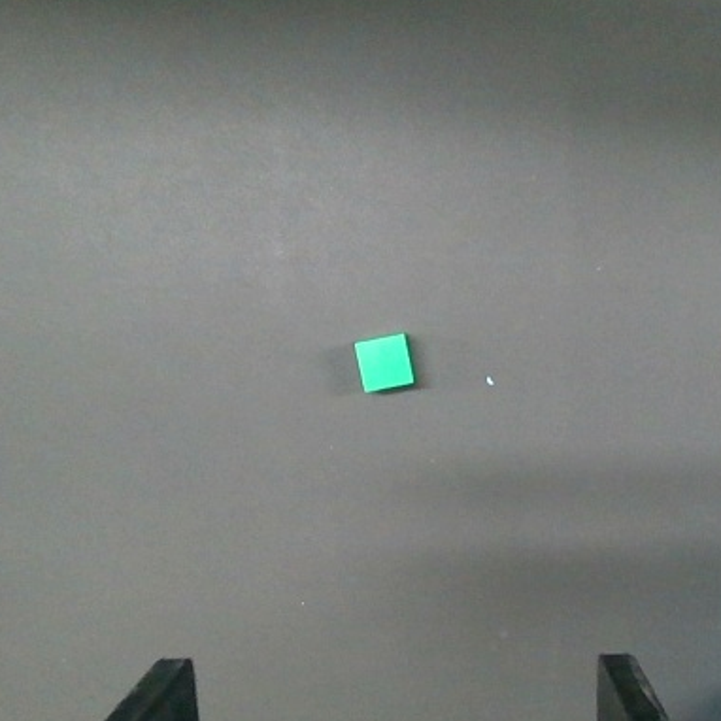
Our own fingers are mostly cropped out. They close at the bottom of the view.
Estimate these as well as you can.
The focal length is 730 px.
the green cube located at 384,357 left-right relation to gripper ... left
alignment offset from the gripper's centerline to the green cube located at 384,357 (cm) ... 3 left, then 8 up
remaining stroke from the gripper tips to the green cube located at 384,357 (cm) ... 37
